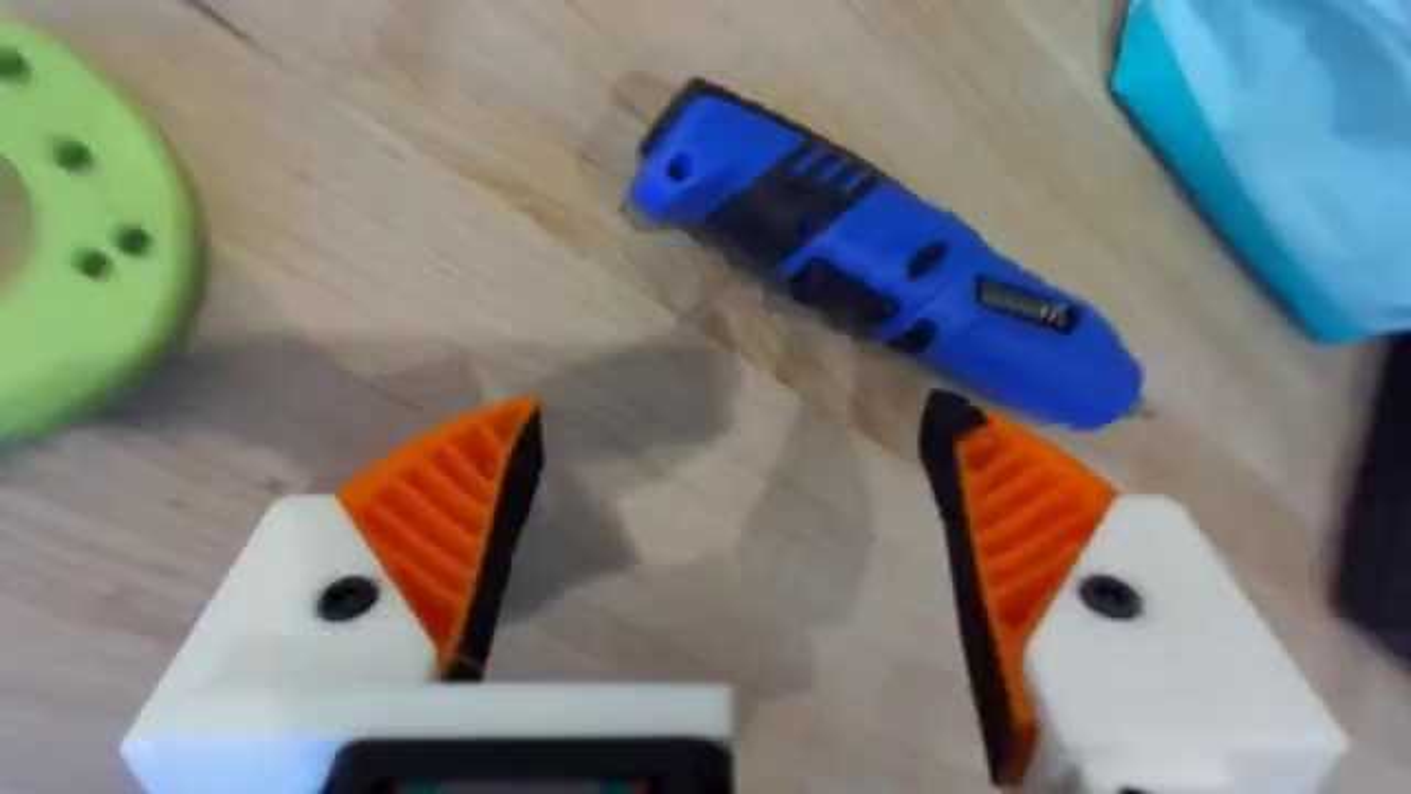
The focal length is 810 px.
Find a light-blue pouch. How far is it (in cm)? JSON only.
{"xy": [1277, 133], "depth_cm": 33.3}
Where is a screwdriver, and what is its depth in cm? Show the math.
Position in the image: (885, 252)
Endpoints: (857, 335), (929, 204)
Apparent span = sqrt((929 - 857)**2 + (335 - 204)**2) = 149 px
Physical span ~ 4.5 cm
Distance = focal length * physical span / apparent span = 810 * 4.5 / 149 = 24.5 cm
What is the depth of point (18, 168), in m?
0.161
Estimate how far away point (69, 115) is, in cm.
16.4
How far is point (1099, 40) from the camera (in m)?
0.347
